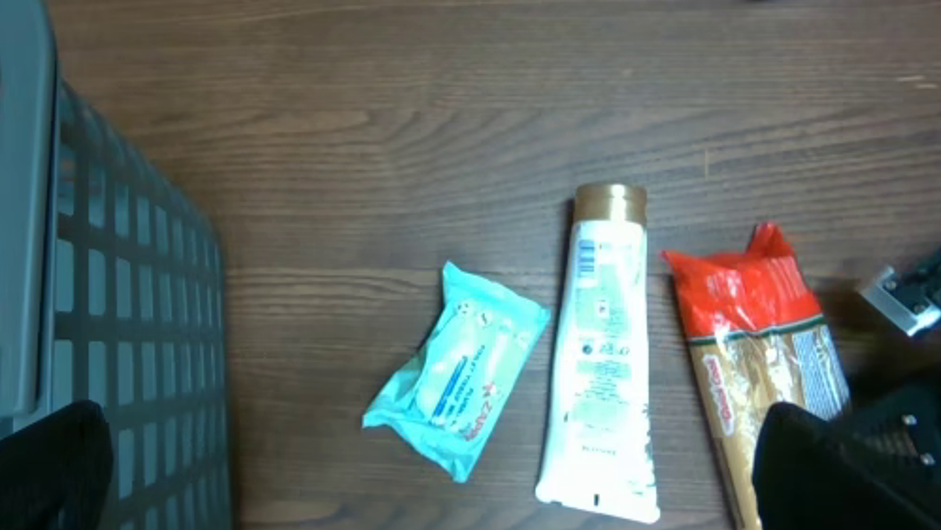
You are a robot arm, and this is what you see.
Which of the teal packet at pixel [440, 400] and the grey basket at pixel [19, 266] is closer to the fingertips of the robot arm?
The grey basket.
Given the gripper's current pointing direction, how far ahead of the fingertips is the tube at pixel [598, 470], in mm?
205mm.
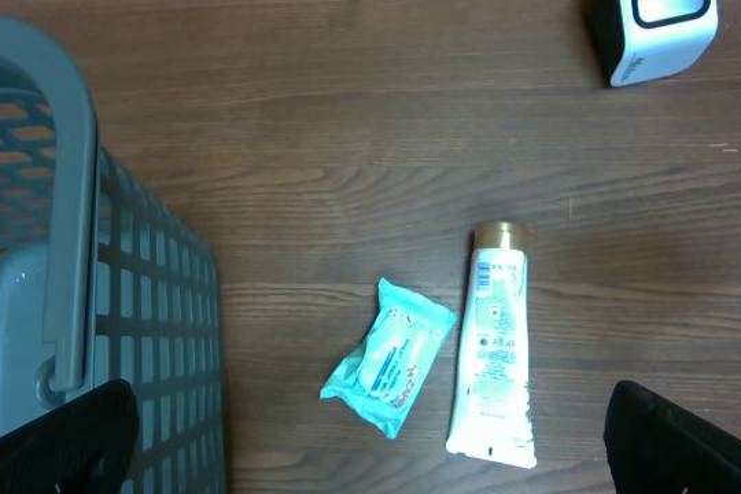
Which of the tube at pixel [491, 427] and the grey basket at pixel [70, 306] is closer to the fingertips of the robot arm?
The grey basket.
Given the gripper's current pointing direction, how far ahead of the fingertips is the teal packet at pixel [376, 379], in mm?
236mm.
